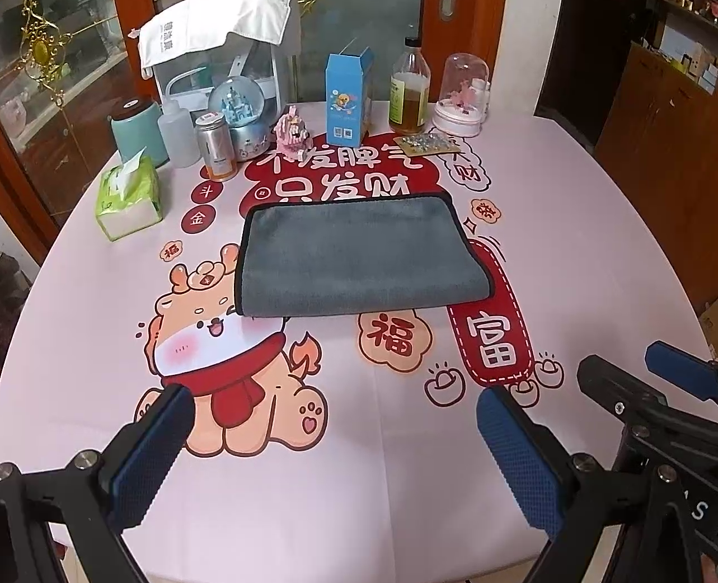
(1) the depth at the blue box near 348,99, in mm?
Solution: Around 512 mm
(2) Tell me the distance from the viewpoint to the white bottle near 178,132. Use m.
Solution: Around 0.500 m
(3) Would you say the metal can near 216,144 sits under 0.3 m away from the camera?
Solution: No
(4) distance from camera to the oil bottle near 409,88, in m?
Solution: Around 0.544 m
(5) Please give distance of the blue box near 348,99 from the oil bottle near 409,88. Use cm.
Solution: Around 12.5 cm
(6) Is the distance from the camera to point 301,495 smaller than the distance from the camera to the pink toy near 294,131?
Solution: Yes
